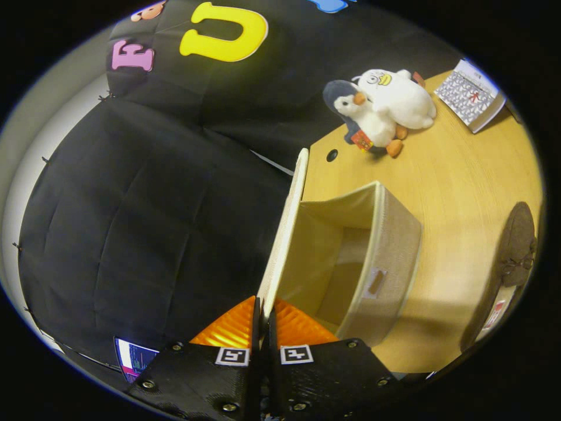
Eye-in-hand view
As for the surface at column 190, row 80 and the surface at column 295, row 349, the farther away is the surface at column 190, row 80.
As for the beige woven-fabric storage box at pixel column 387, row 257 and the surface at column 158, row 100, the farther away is the surface at column 158, row 100.
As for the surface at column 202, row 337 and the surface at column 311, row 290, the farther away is the surface at column 311, row 290.
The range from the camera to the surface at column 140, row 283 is 59.9 cm.
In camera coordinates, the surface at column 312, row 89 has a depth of 53.6 cm.
